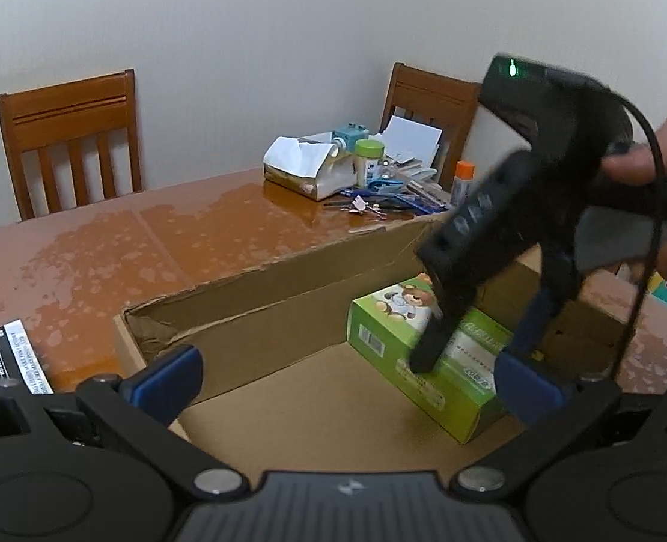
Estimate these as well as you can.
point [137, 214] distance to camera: 61.0 cm
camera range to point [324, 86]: 143.1 cm
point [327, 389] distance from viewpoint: 36.1 cm
